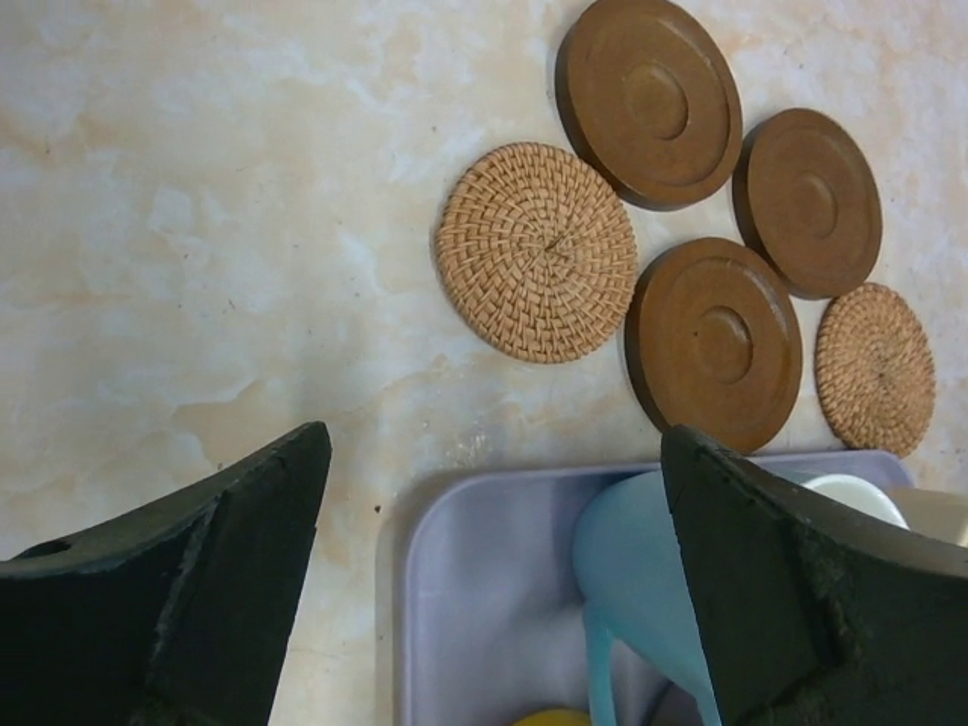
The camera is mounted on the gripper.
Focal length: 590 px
which one closer to gripper, the dark wooden coaster seen at <643, 79> or the tan woven coaster seen at <536, 241>? Answer in a sentence. Answer: Between the dark wooden coaster seen at <643, 79> and the tan woven coaster seen at <536, 241>, my fingertips are closest to the tan woven coaster.
